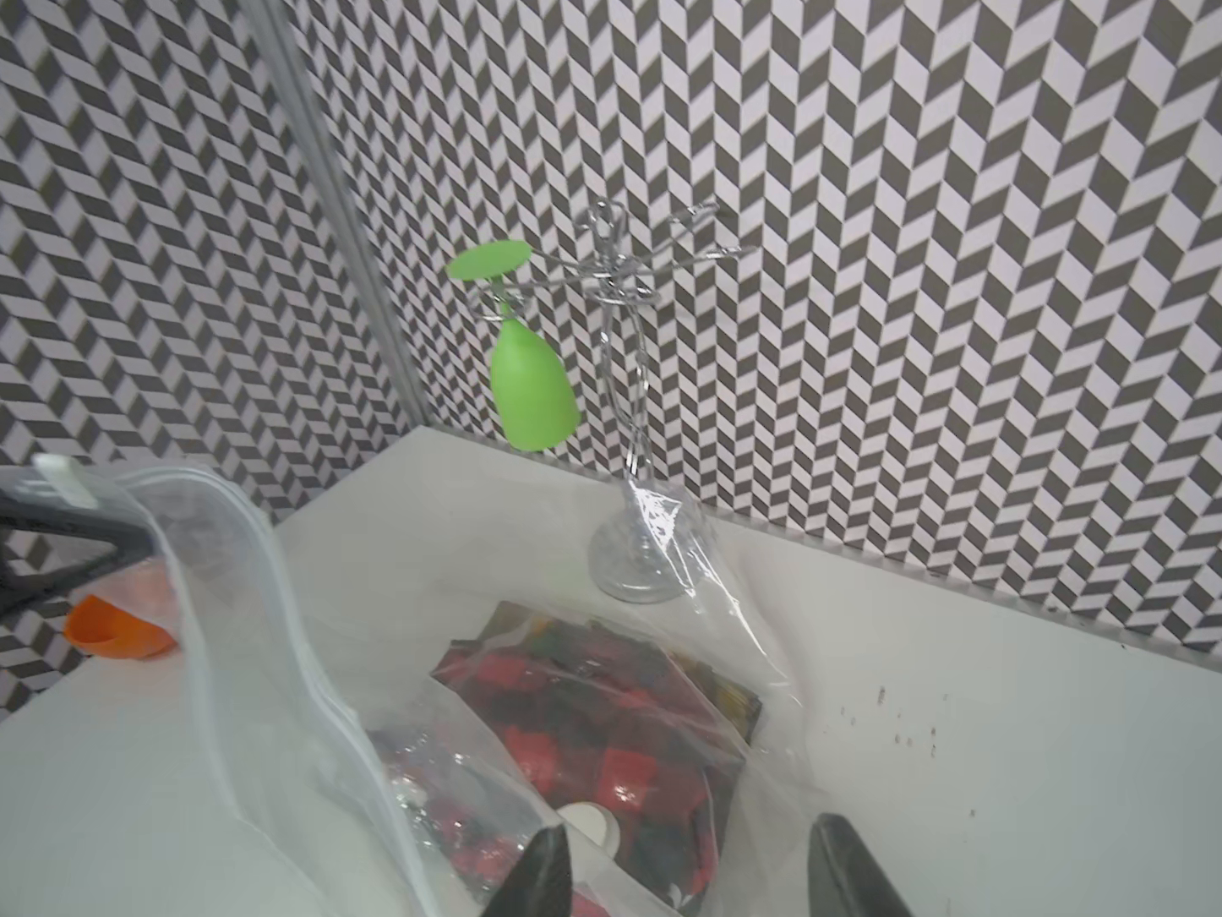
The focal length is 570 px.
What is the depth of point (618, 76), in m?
0.502
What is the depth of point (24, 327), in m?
0.576
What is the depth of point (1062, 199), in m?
0.395
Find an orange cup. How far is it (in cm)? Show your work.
Position in the image: (107, 633)
Opposite edges: (69, 614), (155, 655)
Apparent size = √((155 − 69)² + (655 − 614)²) = 95 px
Physical size ≈ 10.6 cm
Depth = focal length × physical size / apparent size = 570 × 10.6 / 95 = 63.6 cm
